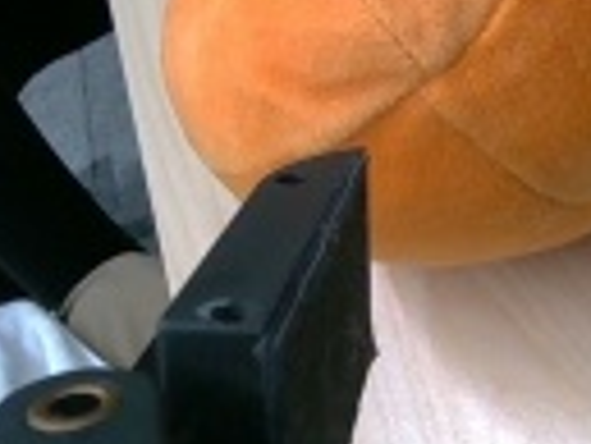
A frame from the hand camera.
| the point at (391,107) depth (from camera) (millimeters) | 150 |
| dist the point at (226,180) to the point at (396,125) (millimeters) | 39 |
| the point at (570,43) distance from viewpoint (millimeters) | 145 |
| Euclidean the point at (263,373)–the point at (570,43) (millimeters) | 94 |
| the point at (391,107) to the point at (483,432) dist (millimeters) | 79 |
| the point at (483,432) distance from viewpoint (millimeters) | 197 |
